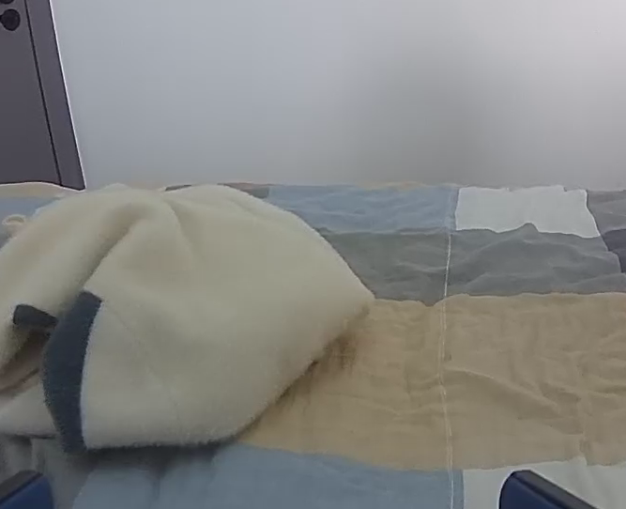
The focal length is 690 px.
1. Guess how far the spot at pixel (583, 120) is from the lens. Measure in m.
1.33 metres
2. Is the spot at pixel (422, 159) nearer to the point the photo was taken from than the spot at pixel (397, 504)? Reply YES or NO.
NO
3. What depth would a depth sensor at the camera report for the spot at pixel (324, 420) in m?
0.50 metres
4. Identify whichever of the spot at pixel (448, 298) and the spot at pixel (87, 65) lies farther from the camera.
the spot at pixel (87, 65)
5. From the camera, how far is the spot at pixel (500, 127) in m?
1.37 metres
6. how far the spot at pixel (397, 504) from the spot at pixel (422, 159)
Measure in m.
1.09 metres
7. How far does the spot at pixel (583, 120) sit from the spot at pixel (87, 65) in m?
1.08 metres
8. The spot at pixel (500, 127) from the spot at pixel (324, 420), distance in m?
1.02 metres
